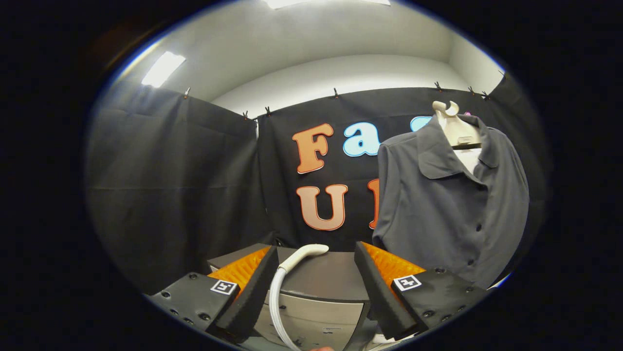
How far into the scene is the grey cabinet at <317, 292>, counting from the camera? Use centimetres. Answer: 28.3 cm
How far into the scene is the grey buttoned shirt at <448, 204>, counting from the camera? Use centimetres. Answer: 20.4 cm
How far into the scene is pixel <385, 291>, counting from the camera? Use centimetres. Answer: 6.4 cm
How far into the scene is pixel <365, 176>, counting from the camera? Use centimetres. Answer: 87.0 cm
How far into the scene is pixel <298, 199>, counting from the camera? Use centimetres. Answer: 100.3 cm
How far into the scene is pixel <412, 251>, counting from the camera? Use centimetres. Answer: 20.3 cm
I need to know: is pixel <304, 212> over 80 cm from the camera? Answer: yes
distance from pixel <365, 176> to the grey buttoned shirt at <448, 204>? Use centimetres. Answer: 67.2 cm
